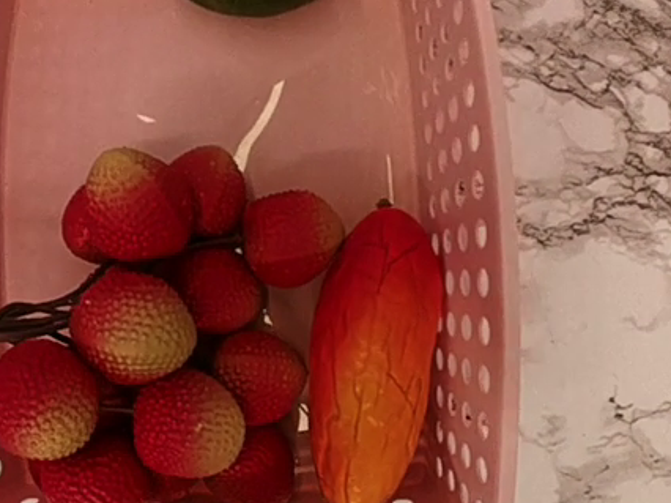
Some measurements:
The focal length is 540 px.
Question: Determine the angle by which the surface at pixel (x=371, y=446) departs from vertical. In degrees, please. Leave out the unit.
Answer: 83

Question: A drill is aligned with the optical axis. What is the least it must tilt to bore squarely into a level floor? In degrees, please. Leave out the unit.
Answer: 5

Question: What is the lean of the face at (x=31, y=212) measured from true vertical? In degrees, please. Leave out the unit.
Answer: 90

